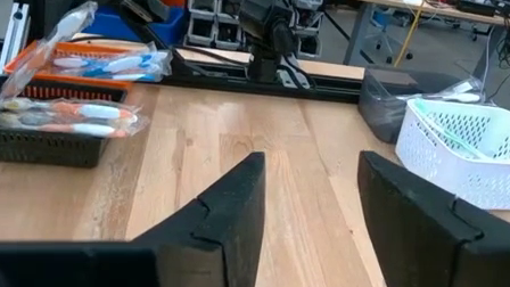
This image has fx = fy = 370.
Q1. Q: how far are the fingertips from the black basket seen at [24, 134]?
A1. 0.378 meters.

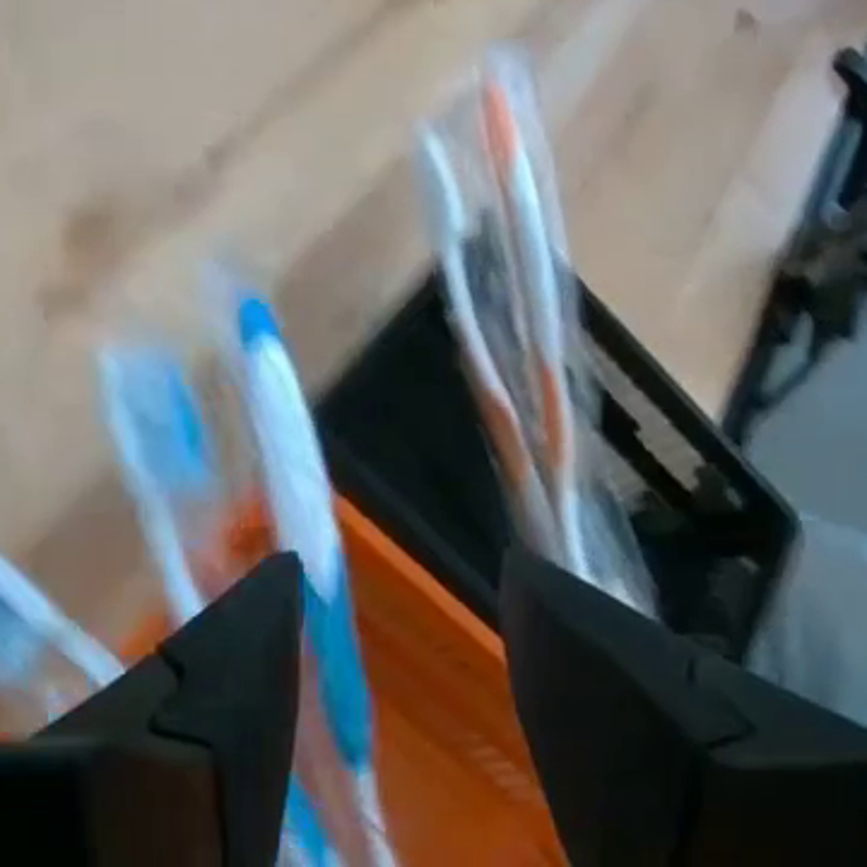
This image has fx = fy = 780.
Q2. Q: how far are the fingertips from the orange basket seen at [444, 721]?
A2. 0.133 meters.

